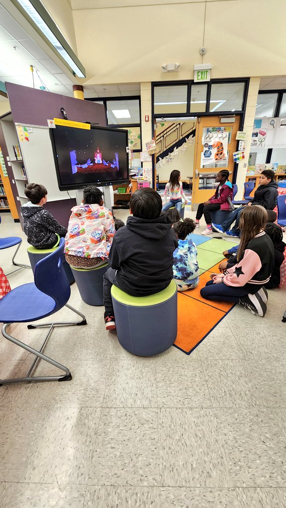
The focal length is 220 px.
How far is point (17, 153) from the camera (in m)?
4.64
